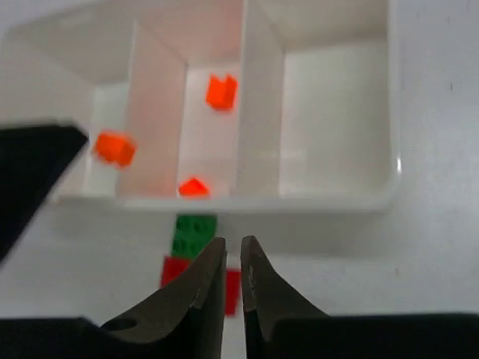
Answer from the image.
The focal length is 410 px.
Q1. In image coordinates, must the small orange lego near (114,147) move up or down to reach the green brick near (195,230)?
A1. down

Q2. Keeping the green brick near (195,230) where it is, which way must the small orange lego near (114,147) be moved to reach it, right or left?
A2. right

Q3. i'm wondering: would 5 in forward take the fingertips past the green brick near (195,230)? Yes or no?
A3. Yes.

